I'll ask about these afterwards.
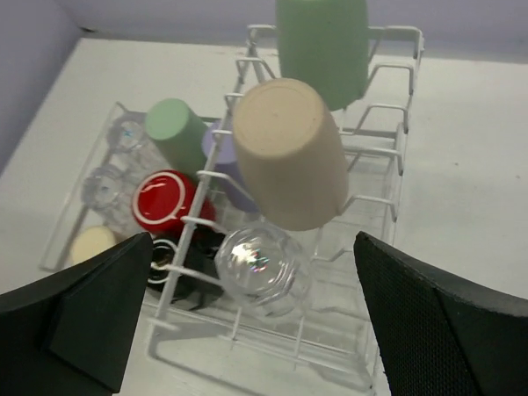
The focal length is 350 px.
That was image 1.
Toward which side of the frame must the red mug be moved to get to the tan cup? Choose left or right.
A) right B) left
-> A
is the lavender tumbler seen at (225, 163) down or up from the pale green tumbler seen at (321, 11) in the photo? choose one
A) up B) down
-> B
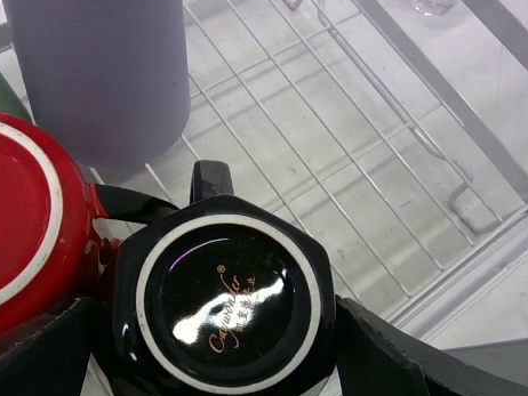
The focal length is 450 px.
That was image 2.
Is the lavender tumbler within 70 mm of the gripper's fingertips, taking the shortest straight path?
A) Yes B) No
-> B
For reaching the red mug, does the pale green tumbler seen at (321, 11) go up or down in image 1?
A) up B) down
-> B
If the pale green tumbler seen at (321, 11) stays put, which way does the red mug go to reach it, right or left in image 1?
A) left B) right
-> B
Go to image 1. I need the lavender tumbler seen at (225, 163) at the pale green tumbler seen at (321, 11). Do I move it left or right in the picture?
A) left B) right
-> B
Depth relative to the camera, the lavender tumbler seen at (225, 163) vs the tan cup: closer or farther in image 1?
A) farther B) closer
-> A
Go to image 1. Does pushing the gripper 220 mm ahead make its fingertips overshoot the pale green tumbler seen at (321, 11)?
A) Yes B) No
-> A
